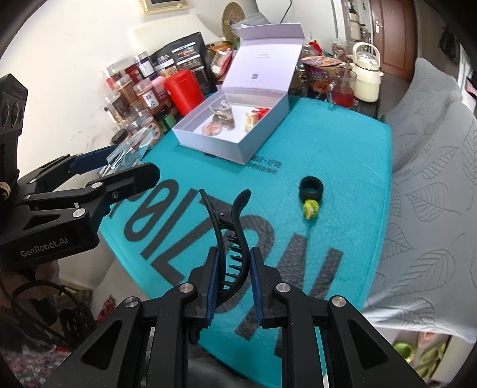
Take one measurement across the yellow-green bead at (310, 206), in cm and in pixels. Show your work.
True size ≈ 3.0 cm
Endpoints: (310, 199), (310, 219)
Apparent size = 219 − 199 = 20 px
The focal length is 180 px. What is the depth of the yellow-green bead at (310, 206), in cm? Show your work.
Distance from the camera = focal length × true size / apparent size = 180 × 3.0 / 20 = 27.0 cm
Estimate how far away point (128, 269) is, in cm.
30.8
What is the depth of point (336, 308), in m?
0.056
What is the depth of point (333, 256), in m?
0.233
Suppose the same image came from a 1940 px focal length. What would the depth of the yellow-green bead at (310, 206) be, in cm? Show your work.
Distance from the camera = focal length × true size / apparent size = 1940 × 3.0 / 20 = 291.0 cm
